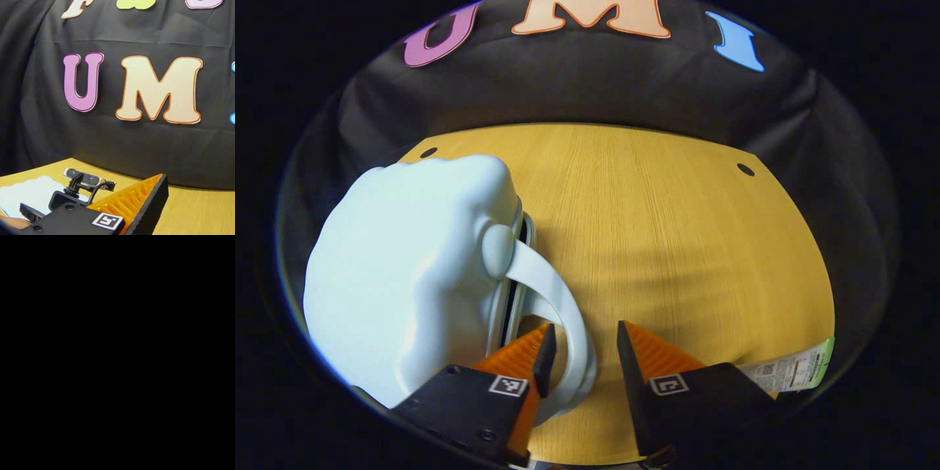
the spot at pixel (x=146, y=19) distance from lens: 78.9cm
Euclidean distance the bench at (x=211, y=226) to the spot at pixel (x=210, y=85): 63.7cm
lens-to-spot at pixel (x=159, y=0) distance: 75.3cm
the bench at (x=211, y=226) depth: 47.1cm
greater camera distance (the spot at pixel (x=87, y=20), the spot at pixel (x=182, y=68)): the spot at pixel (x=87, y=20)
